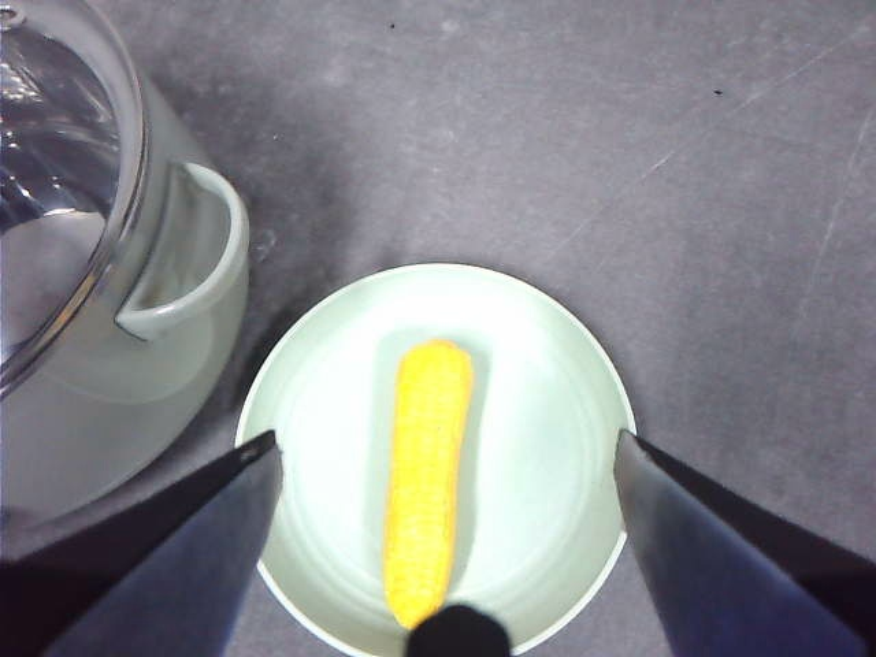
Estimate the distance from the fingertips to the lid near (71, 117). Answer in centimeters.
About 30.9 cm
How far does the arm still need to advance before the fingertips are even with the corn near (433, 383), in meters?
About 0.159 m
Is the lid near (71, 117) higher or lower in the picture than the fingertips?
Higher
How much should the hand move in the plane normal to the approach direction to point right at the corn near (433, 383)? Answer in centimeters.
Left: 0.7 cm, down: 6.5 cm
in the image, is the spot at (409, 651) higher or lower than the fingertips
Lower
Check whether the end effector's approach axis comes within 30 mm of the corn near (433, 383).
No
